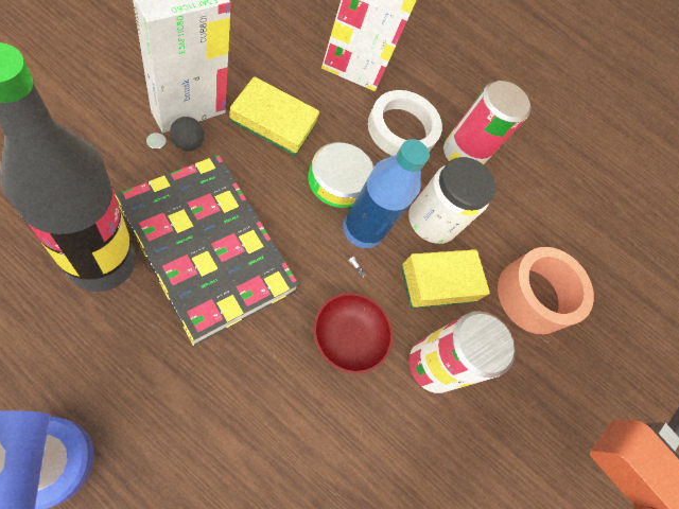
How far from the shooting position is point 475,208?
1.856ft

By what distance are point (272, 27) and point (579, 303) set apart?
1.942 feet

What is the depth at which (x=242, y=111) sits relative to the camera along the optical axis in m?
0.62

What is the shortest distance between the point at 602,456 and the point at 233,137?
1.747 ft

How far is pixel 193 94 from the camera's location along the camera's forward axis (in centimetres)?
58.4

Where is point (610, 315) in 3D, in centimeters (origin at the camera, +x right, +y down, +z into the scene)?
(37.1, 8.4, 67.7)

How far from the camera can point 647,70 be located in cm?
91.9

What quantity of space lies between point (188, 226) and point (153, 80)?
0.17 m

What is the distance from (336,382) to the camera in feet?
1.79

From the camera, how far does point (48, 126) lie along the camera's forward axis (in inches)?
12.26

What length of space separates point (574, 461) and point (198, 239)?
0.51 m

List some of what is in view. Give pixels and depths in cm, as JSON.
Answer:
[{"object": "sponge", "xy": [444, 278], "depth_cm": 58.9}, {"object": "can", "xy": [488, 122], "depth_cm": 62.1}]

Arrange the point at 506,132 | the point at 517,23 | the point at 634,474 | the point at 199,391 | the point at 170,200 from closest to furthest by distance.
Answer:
1. the point at 634,474
2. the point at 199,391
3. the point at 170,200
4. the point at 506,132
5. the point at 517,23

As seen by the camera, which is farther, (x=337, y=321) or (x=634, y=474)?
(x=337, y=321)

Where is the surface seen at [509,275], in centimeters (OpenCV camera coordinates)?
(21.9, 2.7, 62.8)

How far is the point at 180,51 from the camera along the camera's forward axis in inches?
20.21

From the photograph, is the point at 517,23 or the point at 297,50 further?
the point at 517,23

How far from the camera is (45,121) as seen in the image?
30.6 centimetres
